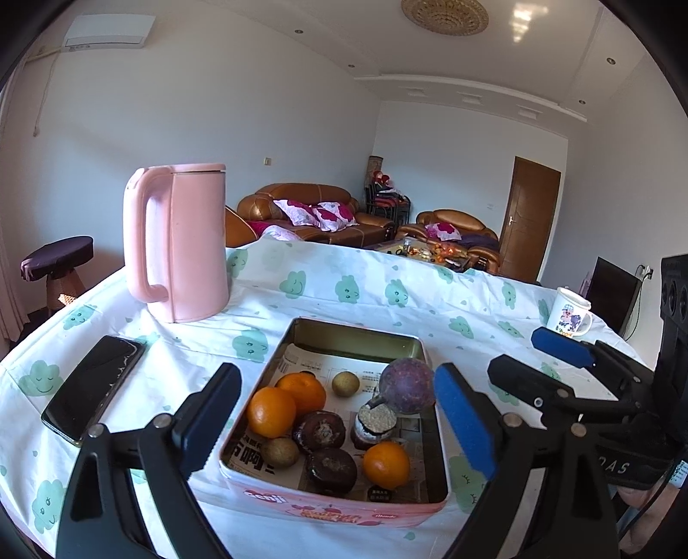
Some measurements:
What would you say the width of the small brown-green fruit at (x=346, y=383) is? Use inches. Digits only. 1.1
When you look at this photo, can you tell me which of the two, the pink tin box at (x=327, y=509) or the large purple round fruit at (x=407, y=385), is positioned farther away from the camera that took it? large purple round fruit
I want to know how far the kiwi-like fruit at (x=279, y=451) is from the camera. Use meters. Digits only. 0.159
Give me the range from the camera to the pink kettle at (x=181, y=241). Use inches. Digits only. 11.2
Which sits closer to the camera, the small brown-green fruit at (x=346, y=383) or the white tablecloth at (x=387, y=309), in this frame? small brown-green fruit
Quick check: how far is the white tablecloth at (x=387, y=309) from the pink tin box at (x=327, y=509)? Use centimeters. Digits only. 35.3
